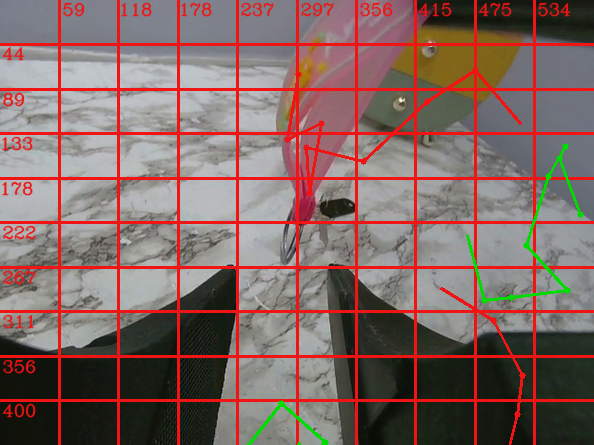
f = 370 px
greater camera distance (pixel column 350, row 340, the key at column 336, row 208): the key at column 336, row 208
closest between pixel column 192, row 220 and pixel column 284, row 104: pixel column 284, row 104
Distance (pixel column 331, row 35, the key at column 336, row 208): 0.298 meters
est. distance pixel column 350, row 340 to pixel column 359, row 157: 0.429 meters
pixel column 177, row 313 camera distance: 0.091 meters
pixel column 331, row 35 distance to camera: 0.098 meters
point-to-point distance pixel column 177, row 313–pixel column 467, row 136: 0.696 meters
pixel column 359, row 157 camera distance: 0.494 meters
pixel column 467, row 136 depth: 0.669 meters
